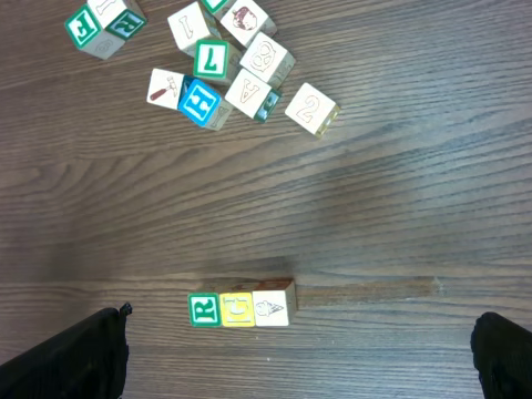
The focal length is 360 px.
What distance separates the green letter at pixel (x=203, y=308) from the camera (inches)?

About 12.4 inches.

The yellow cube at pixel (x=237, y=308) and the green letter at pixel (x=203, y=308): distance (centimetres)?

About 3.2 centimetres.

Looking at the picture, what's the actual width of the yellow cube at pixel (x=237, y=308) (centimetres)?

About 2.8 centimetres.

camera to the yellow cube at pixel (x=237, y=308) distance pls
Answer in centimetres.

About 30.8 centimetres.

